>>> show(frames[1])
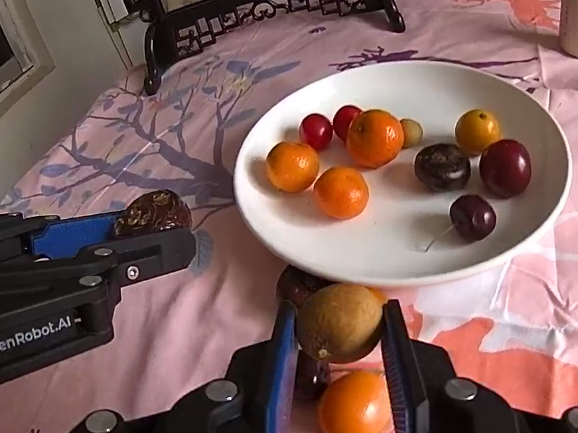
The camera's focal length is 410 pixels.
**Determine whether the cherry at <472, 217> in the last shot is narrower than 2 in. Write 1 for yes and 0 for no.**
1

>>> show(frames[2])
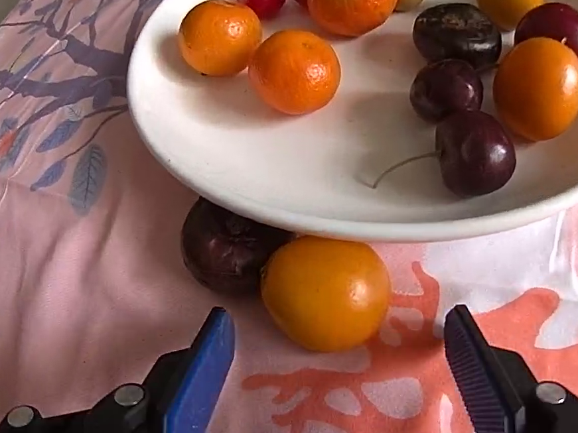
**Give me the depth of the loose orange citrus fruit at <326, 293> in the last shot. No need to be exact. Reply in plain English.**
The loose orange citrus fruit at <326, 293> in the last shot sits 4 in from the camera.

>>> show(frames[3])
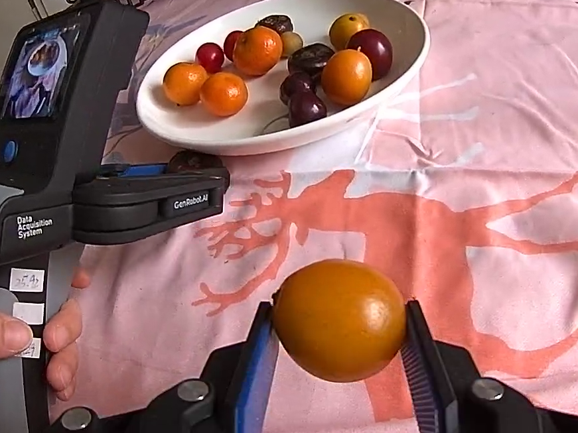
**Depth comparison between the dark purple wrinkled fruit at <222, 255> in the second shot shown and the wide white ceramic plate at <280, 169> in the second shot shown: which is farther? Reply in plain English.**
Of the pair the dark purple wrinkled fruit at <222, 255> in the second shot shown and the wide white ceramic plate at <280, 169> in the second shot shown, the one farther out is the wide white ceramic plate.

